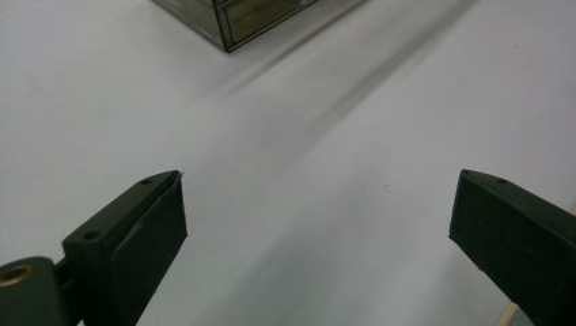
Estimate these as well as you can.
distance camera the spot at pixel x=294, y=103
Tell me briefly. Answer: The depth of the spot at pixel x=294, y=103 is 19.8 cm.
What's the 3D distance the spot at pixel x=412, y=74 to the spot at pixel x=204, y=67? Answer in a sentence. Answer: The distance from the spot at pixel x=412, y=74 to the spot at pixel x=204, y=67 is 15.2 cm.
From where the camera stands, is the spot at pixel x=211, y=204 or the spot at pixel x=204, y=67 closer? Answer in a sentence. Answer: The spot at pixel x=211, y=204 and the spot at pixel x=204, y=67 differ in depth, and the closer of them is the spot at pixel x=211, y=204.
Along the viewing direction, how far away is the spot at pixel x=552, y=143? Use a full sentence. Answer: The distance between the camera and the spot at pixel x=552, y=143 comes out to 17.2 cm.
